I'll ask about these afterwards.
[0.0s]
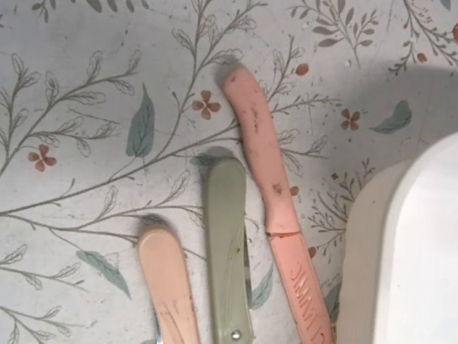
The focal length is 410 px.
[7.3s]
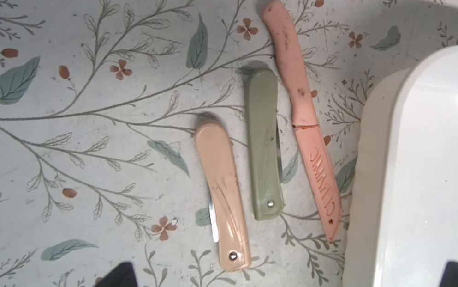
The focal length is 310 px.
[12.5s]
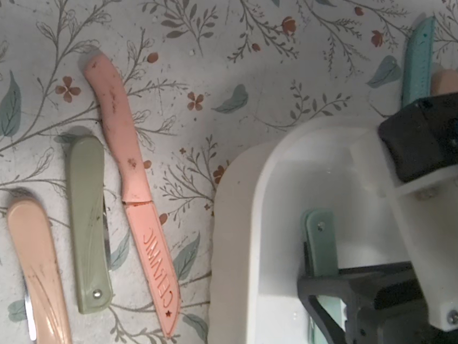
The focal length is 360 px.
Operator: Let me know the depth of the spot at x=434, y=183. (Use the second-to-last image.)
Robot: Roughly 23.3 cm.
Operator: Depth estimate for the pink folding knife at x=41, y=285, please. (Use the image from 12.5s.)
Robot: Roughly 18.8 cm.
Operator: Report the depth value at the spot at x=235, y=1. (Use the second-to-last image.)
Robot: Roughly 21.3 cm.
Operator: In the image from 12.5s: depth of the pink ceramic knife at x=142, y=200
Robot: Roughly 22.1 cm.
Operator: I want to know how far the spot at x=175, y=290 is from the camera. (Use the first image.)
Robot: Roughly 21.1 cm.
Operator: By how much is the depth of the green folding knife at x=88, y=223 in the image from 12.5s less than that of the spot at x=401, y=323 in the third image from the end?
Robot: 3.5 cm.
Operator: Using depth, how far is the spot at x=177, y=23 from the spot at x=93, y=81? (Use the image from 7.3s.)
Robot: Roughly 6.5 cm.
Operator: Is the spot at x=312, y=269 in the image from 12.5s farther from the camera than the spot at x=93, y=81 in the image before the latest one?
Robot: Yes.
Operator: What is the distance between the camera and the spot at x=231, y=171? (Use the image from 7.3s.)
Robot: Roughly 22.1 cm.
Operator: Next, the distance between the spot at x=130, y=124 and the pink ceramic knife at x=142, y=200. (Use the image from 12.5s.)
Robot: Roughly 4.5 cm.
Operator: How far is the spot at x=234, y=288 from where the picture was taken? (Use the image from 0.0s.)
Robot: Roughly 21.8 cm.
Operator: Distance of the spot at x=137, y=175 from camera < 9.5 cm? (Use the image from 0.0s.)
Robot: No.
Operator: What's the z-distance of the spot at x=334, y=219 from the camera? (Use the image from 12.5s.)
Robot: Roughly 29.4 cm.
